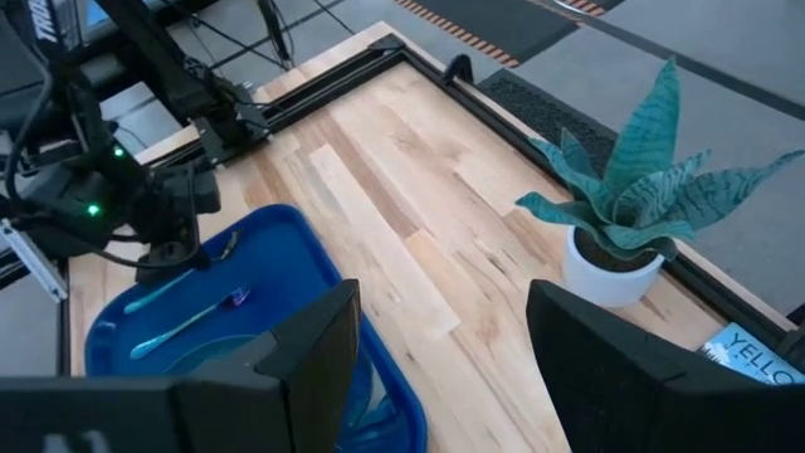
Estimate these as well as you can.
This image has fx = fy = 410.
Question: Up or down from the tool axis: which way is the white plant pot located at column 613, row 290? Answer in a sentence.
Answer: In the gripper frame, the vertical direction toward the white plant pot located at column 613, row 290 is down.

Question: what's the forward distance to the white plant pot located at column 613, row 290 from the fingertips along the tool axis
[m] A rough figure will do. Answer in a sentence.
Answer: Measured along the approach axis, the fingertips are short of the white plant pot located at column 613, row 290 by 0.29 metres.

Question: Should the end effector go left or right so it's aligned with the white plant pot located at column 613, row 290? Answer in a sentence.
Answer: In this image, the white plant pot located at column 613, row 290 sits on the gripper's right.

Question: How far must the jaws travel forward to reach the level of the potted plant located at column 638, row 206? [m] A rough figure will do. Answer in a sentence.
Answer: The axial distance from the jaws to the potted plant located at column 638, row 206 is 0.26 metres.

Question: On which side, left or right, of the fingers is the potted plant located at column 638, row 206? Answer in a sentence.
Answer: Compared with the jaws, the potted plant located at column 638, row 206 is off to the right.

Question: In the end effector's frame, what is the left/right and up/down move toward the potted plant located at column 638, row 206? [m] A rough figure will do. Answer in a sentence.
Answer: The alignment correction needed for the potted plant located at column 638, row 206 in the gripper's frame is 0.20 metres right and 0.05 metres down.

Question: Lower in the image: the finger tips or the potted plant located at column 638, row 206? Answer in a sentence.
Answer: The finger tips are lower in the image.

